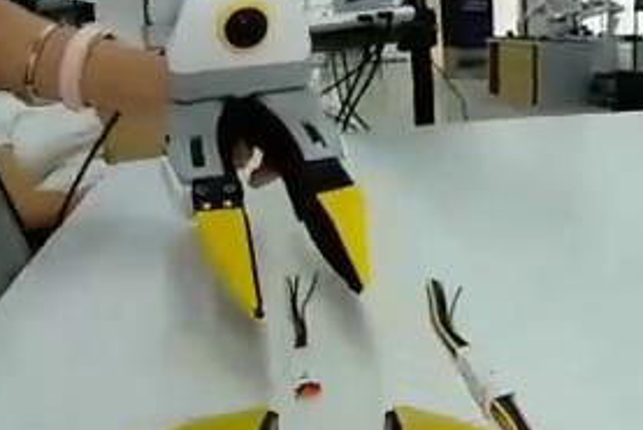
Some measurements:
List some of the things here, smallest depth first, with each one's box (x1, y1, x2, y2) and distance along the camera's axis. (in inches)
1. multicolored wire bundle: [286, 272, 323, 400]; 10.1 in
2. office desk: [487, 37, 617, 112]; 177.7 in

